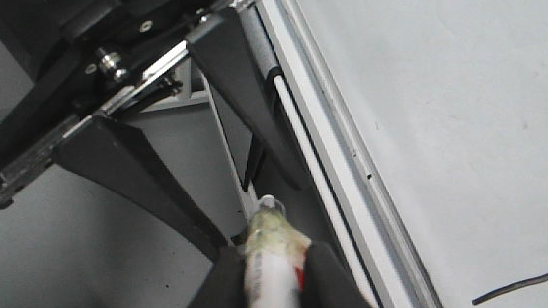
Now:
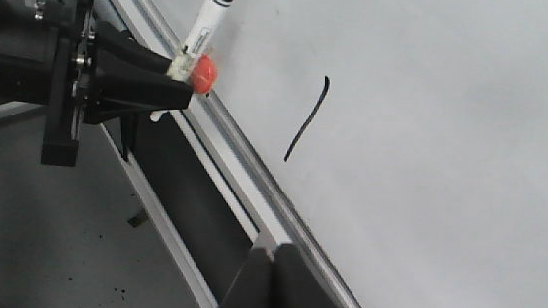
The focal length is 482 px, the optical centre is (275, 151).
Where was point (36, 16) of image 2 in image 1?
moved
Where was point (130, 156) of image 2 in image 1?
[250, 187]
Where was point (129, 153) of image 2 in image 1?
[250, 184]
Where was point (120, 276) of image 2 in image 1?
hidden
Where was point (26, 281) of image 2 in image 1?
[127, 280]
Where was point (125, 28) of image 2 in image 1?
[276, 65]
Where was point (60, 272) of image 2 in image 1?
[159, 277]
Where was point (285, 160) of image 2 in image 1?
[474, 304]
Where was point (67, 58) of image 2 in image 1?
moved
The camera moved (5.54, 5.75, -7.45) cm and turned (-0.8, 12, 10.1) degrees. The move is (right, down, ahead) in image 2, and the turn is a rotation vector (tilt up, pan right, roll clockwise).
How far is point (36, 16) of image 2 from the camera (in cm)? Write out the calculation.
Match in image 1: it moved, so can't triangulate
Estimated depth ~ 28.8 cm
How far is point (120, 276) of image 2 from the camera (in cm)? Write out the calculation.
Match in image 1: hidden, so can't triangulate
Estimated depth ~ 113.8 cm
